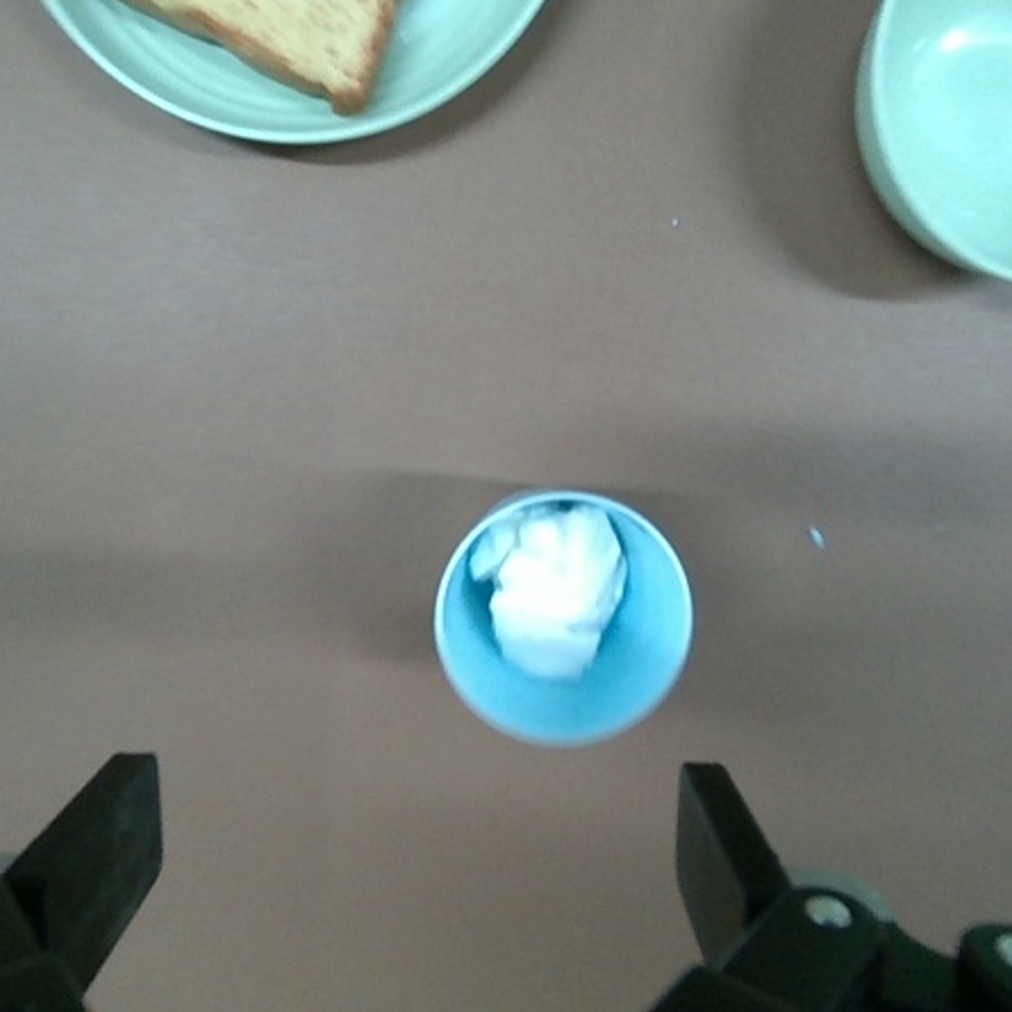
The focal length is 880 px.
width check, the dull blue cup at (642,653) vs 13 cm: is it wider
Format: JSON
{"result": false}

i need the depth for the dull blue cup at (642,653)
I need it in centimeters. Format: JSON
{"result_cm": 29.7}

